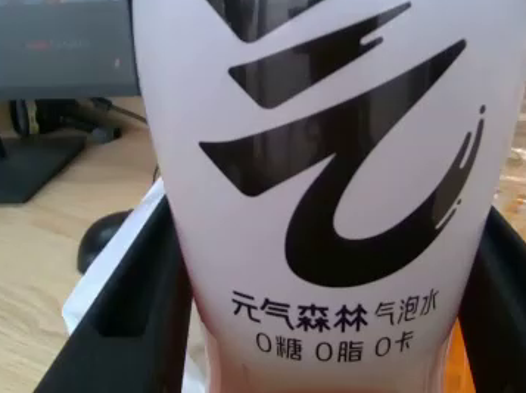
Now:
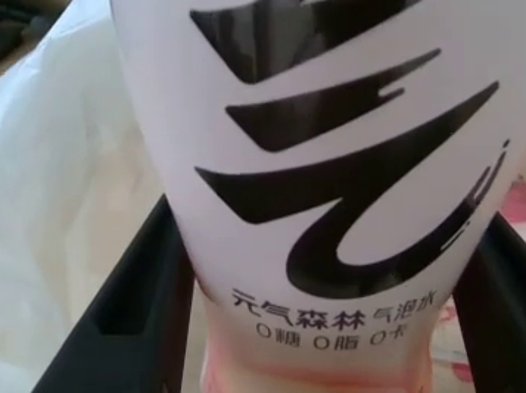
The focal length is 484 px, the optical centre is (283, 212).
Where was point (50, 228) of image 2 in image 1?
hidden
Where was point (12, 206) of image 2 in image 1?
hidden
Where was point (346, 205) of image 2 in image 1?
moved
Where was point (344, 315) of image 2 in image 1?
moved
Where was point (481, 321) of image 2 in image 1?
on the gripper
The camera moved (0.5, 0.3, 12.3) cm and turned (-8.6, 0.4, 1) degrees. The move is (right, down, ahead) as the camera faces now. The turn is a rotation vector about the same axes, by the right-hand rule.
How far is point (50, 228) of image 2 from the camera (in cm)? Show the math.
Same point in image 1: hidden, so can't triangulate
Depth ≈ 15.9 cm
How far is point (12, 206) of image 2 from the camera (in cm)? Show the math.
Same point in image 1: hidden, so can't triangulate
Depth ≈ 13.9 cm
